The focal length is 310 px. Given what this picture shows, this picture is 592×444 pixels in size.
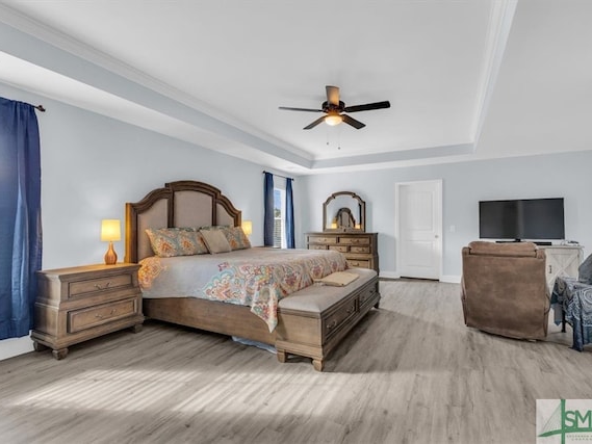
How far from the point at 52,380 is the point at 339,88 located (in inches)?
149

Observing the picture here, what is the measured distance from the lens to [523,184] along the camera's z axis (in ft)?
18.1

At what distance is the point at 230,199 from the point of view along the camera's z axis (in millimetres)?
5734

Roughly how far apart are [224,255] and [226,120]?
192 centimetres

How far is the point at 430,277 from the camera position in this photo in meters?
6.40

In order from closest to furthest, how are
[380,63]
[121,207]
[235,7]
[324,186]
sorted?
[235,7], [380,63], [121,207], [324,186]

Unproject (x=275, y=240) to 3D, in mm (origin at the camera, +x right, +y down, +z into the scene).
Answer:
(-461, 426, 7096)

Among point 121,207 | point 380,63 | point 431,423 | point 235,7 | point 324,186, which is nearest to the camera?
point 431,423

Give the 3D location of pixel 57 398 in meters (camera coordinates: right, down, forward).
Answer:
(-1.68, 1.25, 2.27)

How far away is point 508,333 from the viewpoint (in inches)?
123

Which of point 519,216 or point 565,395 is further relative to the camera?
point 519,216

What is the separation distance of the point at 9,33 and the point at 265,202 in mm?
4490

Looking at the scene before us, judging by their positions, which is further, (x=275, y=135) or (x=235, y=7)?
(x=275, y=135)

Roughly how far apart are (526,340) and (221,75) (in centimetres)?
420

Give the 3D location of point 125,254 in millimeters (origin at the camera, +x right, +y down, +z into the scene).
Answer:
(-2141, 406, 4013)

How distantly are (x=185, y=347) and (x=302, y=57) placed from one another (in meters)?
3.03

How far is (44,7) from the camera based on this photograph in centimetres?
234

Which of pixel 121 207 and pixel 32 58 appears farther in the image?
pixel 121 207

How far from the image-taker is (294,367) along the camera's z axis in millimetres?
2679

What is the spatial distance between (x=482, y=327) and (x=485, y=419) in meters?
1.66

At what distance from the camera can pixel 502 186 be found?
18.7 ft

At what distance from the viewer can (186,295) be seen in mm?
3512

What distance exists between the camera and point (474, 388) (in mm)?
2235
